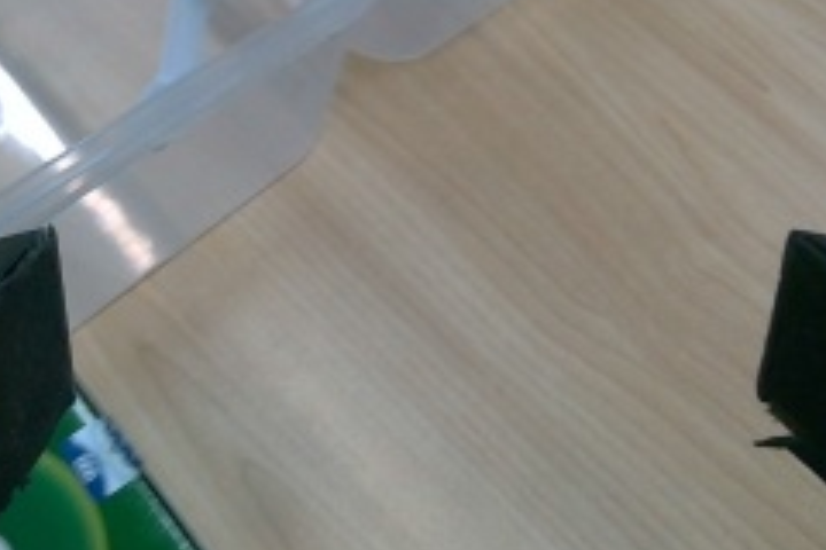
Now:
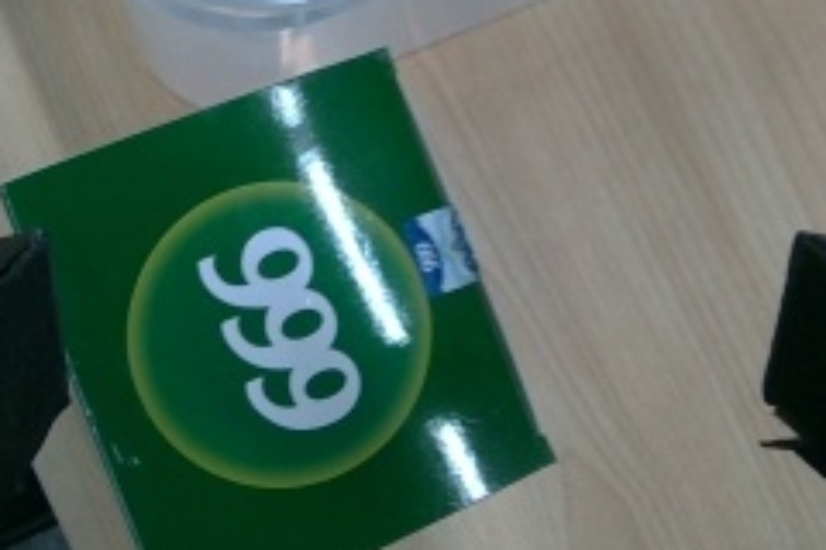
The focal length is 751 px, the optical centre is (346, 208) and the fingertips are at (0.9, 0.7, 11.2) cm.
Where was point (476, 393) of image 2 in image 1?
out of view
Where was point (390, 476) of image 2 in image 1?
out of view
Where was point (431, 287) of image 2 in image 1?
[96, 493]
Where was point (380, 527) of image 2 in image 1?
out of view
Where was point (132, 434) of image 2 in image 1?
out of view
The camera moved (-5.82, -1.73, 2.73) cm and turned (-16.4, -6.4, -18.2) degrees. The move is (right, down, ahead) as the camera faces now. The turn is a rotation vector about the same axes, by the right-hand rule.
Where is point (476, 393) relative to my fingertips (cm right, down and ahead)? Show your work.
In image 1: out of view, so can't triangulate
Estimated depth ≈ 13.8 cm
Right of the camera = (x - centre x) · depth / focal length = (476 - 346) · 13.8 / 751 = 2.4 cm
Down from the camera = (y - centre y) · depth / focal length = (393 - 208) · 13.8 / 751 = 3.4 cm
From the fingertips = (right, down, depth) - fingertips = (2.4, 3.4, 13.8) - (0.9, 0.7, 11.2) = (1.5, 2.7, 2.6) cm
Between the fingers? no
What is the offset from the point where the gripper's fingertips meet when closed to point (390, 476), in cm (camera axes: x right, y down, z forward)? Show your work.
In image 1: out of view, so can't triangulate
Estimated depth ≈ 13.4 cm
Right of the camera = (x - centre x) · depth / focal length = (390 - 346) · 13.4 / 751 = 0.8 cm
Down from the camera = (y - centre y) · depth / focal length = (476 - 208) · 13.4 / 751 = 4.8 cm
From the fingertips = (right, down, depth) - fingertips = (0.8, 4.8, 13.4) - (0.9, 0.7, 11.2) = (-0.1, 4.1, 2.2) cm
Between the fingers? no
